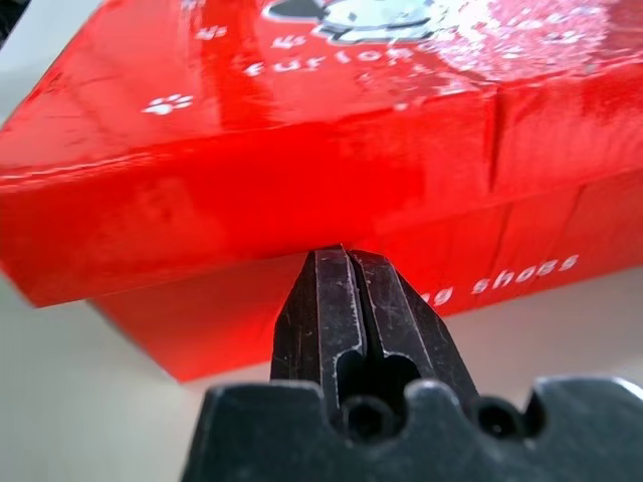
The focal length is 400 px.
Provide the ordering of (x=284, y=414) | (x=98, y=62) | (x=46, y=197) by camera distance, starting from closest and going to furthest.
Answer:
(x=284, y=414) → (x=46, y=197) → (x=98, y=62)

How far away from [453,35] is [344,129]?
2.12 inches

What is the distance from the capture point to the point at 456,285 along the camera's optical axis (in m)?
0.131

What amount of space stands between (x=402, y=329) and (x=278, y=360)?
0.84 inches

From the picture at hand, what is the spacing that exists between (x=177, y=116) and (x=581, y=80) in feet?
0.294

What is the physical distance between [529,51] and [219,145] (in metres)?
0.081

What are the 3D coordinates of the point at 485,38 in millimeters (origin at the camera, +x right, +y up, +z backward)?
(46, 54, -106)

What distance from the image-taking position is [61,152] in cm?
8.1

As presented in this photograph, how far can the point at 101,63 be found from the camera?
119 millimetres

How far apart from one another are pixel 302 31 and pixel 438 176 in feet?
0.199

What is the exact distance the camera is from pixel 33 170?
0.076 meters

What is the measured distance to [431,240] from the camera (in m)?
0.108

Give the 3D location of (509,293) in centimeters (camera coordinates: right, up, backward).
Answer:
(7.0, -2.0, -14.3)

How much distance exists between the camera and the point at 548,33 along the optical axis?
0.348ft

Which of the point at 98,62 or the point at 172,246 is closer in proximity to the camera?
the point at 172,246

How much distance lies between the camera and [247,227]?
0.088m

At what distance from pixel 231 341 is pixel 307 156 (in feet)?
0.221

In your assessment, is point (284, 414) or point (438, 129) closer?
point (284, 414)

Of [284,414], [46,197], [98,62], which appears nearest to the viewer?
[284,414]

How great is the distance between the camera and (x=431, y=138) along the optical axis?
8.5cm

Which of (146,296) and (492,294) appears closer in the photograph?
(146,296)

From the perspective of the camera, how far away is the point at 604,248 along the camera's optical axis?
5.40 inches

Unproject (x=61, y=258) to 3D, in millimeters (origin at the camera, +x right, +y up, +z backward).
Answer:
(-53, -4, -82)
